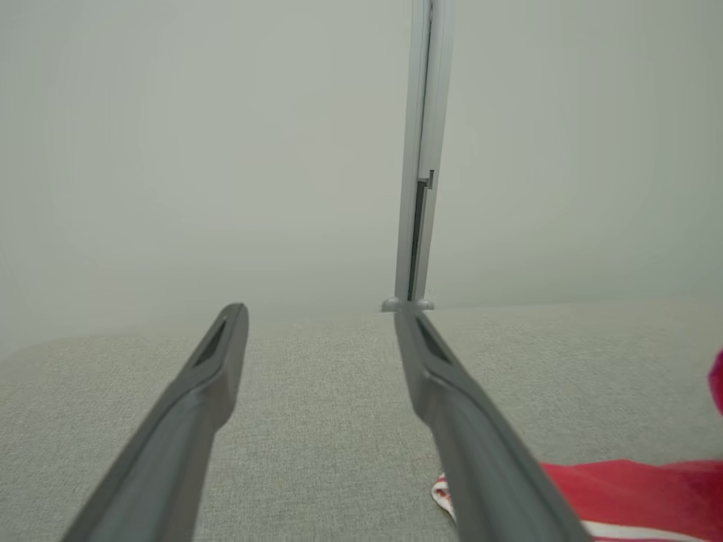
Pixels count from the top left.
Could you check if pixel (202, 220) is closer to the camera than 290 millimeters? Nope
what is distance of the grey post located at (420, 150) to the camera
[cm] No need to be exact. 71 centimeters
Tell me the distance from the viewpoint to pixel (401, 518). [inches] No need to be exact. 8 inches
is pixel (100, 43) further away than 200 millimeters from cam Yep
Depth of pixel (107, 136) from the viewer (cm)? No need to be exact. 62 centimeters
